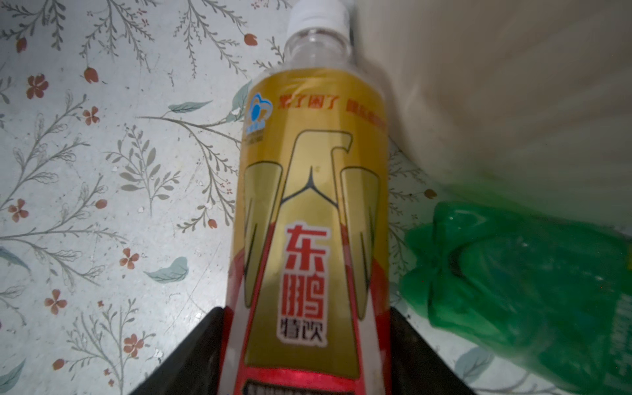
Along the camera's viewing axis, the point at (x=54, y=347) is six inches out.
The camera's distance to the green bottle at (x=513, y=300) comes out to three inches.
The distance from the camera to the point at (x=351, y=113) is three inches.
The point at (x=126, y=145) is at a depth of six inches.
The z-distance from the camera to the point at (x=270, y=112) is three inches.
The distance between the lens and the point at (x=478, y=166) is three inches.
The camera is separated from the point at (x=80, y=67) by six inches.
